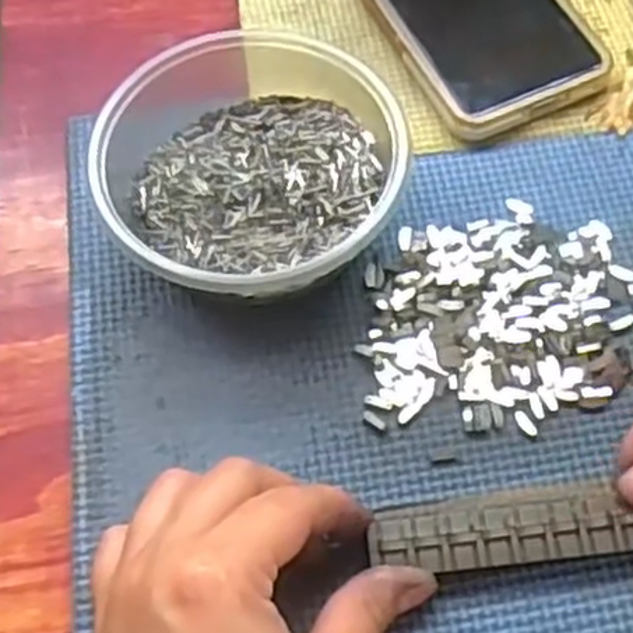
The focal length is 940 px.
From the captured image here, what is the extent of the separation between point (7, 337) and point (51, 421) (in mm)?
41

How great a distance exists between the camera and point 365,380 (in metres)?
0.346

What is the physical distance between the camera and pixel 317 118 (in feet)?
1.228

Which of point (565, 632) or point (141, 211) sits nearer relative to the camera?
point (565, 632)

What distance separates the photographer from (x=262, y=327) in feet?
1.185

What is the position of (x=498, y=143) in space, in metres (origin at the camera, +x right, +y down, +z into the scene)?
(0.077, -0.074, 0.402)

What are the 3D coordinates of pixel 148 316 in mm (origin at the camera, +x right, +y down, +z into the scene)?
(-65, 0, 366)

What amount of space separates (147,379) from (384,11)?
0.656 feet

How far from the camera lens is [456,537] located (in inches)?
12.06

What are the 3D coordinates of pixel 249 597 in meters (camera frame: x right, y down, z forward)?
(-0.018, 0.075, 0.251)

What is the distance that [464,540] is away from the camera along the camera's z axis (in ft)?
1.004

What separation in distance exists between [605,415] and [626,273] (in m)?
0.061

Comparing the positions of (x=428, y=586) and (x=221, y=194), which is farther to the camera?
(x=221, y=194)

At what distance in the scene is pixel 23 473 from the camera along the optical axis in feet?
1.130

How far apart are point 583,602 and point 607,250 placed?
13.8 cm

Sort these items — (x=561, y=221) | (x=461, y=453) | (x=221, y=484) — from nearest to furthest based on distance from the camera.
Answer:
(x=221, y=484) → (x=461, y=453) → (x=561, y=221)

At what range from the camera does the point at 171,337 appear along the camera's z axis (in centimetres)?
36.2

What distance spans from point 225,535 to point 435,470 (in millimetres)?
96

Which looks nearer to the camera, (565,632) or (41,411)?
(565,632)

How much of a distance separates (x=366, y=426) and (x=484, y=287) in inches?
2.80

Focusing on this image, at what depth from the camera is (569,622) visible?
0.992 ft

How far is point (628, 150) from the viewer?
396mm

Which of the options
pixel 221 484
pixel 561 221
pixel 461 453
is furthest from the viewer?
pixel 561 221
